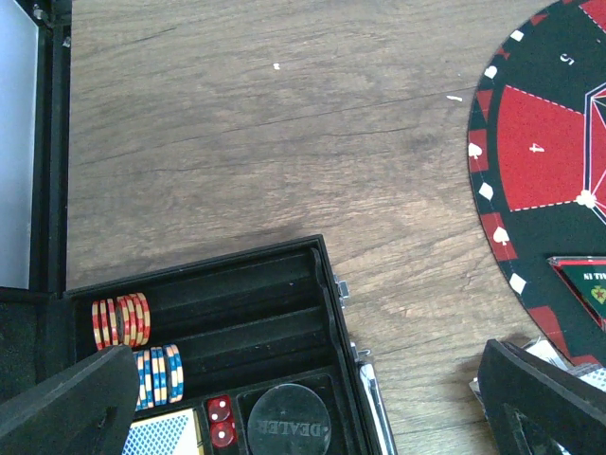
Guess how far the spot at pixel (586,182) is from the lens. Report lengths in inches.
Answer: roughly 13.1 in
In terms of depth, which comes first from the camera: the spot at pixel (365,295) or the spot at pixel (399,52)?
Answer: the spot at pixel (365,295)
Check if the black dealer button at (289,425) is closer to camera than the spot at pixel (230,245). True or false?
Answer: true
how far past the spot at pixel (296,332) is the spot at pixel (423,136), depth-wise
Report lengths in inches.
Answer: roughly 2.5 in
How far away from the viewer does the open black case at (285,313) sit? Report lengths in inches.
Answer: roughly 11.6 in
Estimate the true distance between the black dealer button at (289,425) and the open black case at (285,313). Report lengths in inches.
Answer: roughly 3.2 in
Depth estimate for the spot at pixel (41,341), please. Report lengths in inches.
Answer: roughly 10.4 in
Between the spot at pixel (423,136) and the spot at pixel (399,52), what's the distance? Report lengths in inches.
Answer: roughly 4.0 in
